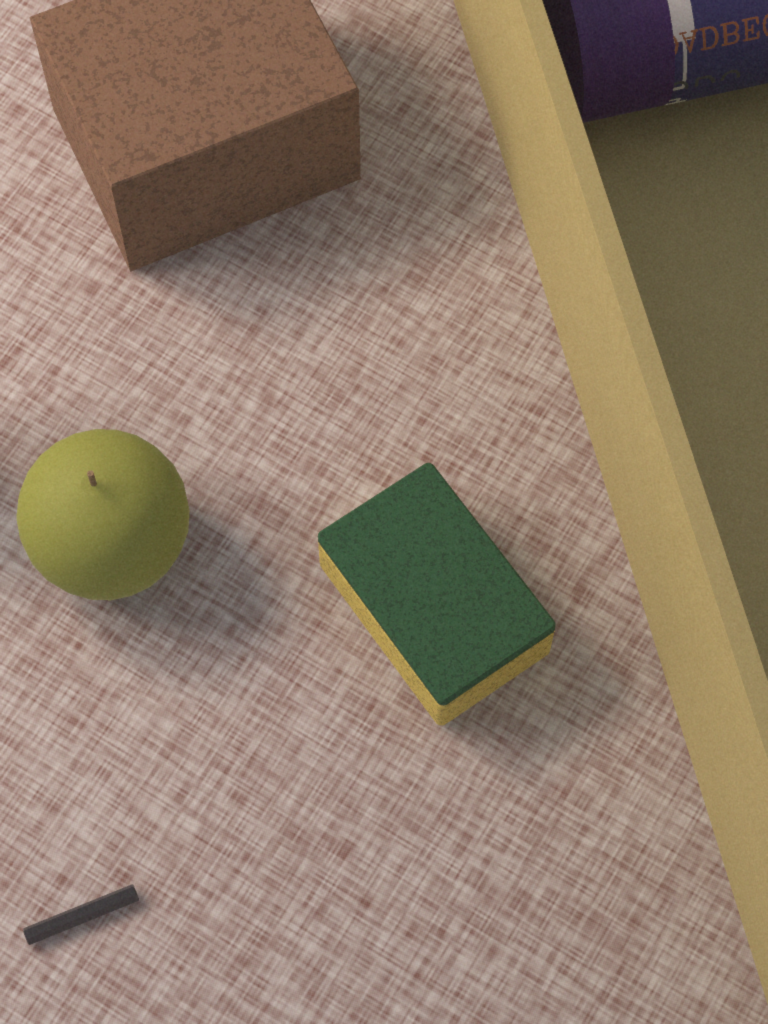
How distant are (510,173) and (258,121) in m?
0.126

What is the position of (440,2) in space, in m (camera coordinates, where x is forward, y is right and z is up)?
(0.990, 0.026, 0.233)

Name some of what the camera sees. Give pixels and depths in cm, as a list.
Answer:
- sponge [435, 593]: 84.5 cm

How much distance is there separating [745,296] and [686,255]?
0.103ft

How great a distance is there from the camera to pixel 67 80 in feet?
2.917

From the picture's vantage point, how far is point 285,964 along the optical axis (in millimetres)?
824

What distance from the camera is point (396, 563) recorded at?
850mm

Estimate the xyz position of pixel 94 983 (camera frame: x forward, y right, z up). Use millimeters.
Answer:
(821, -110, -179)

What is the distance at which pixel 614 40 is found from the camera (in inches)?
35.42

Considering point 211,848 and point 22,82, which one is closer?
point 211,848

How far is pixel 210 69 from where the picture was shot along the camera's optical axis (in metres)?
0.891

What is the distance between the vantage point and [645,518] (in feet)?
2.741

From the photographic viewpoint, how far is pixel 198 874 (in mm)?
837

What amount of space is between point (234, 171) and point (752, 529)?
0.261 metres

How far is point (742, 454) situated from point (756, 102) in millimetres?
173

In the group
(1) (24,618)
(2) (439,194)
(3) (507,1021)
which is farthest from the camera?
(2) (439,194)

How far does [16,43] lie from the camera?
981 millimetres
